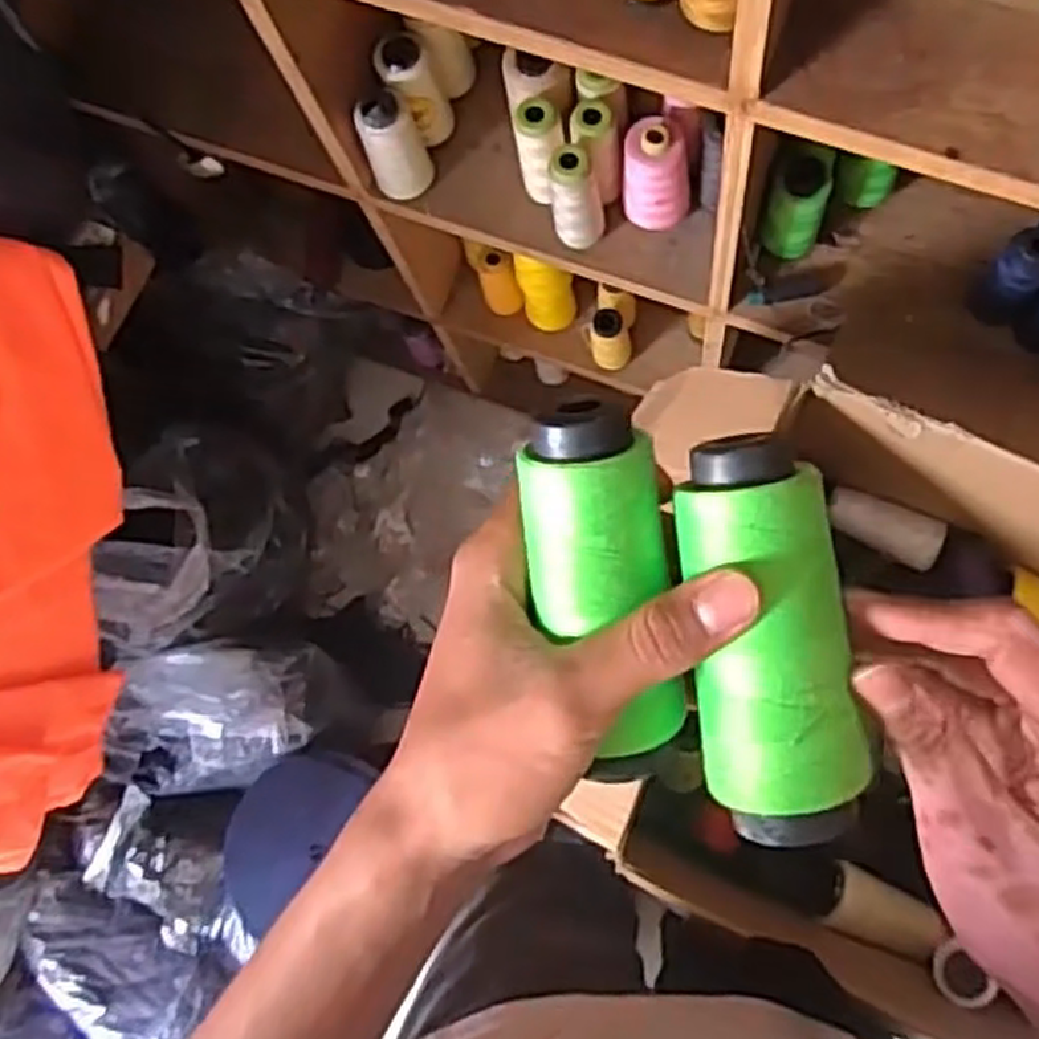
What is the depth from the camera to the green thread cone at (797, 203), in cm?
85.6
